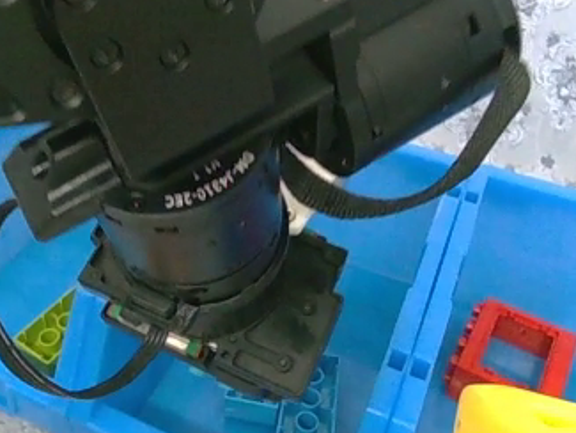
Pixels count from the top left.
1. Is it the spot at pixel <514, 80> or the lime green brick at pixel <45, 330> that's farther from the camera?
the lime green brick at pixel <45, 330>
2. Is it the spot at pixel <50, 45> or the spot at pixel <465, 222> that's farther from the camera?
the spot at pixel <465, 222>
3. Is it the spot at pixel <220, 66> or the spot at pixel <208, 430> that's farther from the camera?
the spot at pixel <208, 430>
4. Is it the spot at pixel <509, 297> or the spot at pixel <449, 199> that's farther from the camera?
the spot at pixel <509, 297>
